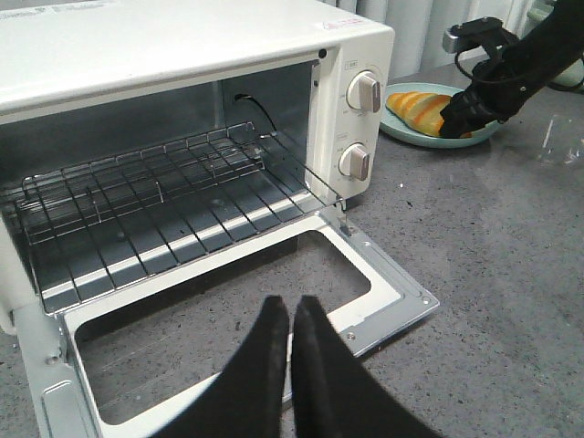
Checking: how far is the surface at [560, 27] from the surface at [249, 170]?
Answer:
roughly 13.6 inches
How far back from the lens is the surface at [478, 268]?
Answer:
roughly 17.2 inches
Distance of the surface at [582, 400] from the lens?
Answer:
roughly 13.0 inches
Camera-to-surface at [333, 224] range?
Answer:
roughly 16.8 inches
